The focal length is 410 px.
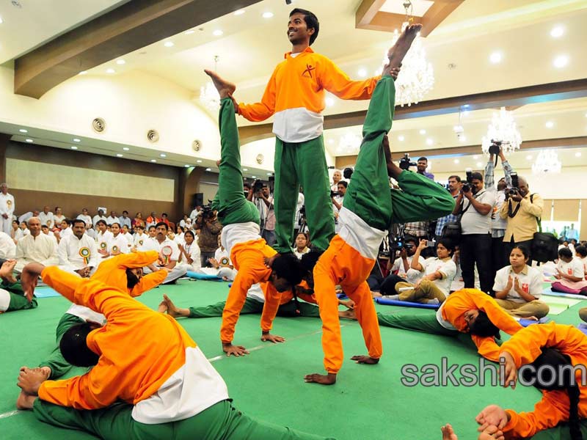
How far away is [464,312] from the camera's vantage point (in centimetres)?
286

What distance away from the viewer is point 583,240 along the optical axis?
15.6 metres

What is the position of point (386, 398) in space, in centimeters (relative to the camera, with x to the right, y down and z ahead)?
(47, 90, 205)

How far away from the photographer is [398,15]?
6.42 metres

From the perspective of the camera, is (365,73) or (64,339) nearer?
(64,339)

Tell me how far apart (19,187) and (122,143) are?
11.2ft

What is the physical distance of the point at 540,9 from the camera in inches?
248

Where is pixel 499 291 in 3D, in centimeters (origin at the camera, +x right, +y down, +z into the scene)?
(207, 72, 411)

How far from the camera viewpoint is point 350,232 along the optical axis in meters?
2.31

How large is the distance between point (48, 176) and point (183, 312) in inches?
418

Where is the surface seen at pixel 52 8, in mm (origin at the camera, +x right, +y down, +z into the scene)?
(-3708, -3256, 6309)

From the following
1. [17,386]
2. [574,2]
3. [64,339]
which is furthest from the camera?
[574,2]

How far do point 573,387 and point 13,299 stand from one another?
13.8 feet

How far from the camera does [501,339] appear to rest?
3.15 metres

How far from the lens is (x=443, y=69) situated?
26.2 feet

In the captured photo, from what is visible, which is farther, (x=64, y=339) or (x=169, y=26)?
(x=169, y=26)

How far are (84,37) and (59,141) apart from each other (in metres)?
4.89

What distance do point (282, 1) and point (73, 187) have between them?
376 inches

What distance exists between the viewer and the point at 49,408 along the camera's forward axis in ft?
5.51

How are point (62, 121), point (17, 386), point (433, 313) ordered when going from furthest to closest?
point (62, 121) → point (433, 313) → point (17, 386)

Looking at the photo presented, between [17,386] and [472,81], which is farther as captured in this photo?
[472,81]

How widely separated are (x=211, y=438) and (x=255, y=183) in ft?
14.9

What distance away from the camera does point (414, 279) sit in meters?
5.28
